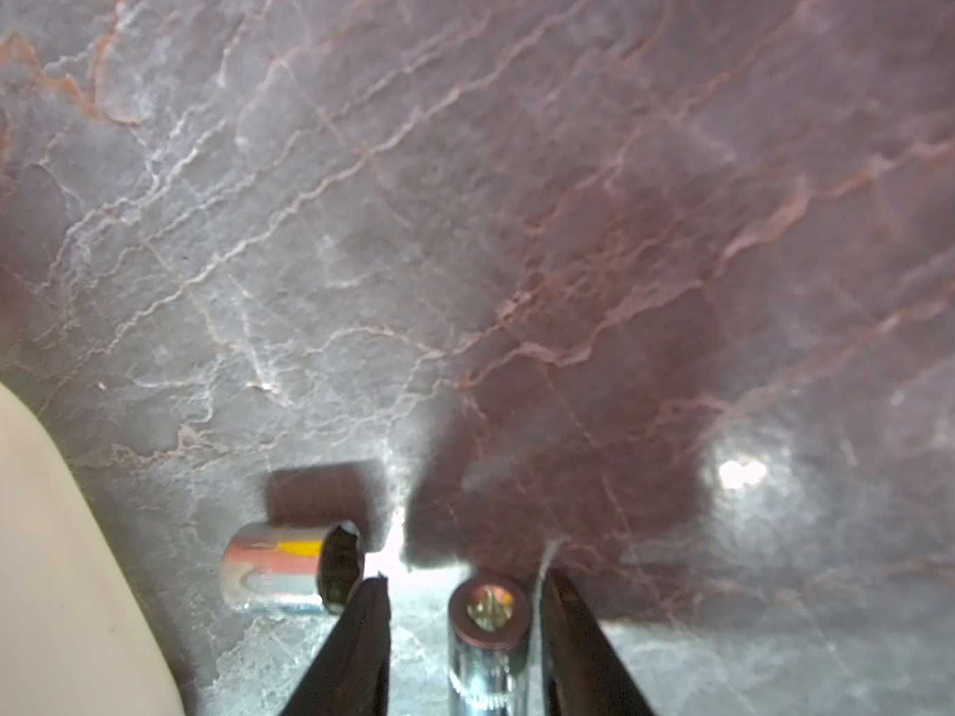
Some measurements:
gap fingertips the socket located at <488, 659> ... 1.2 centimetres
